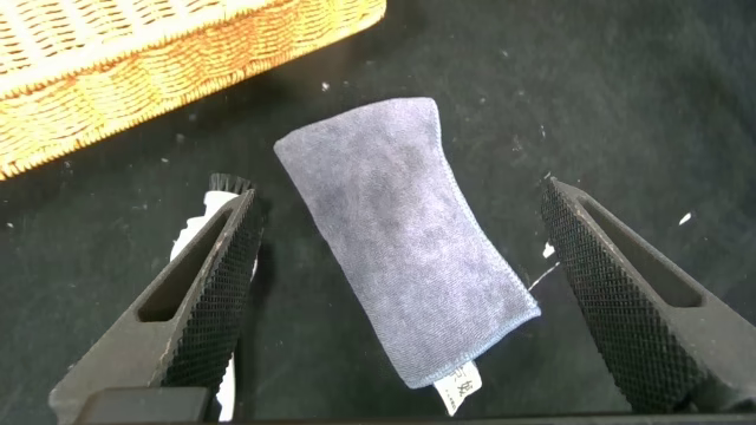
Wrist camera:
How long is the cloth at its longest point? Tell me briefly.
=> 16.6 centimeters or so.
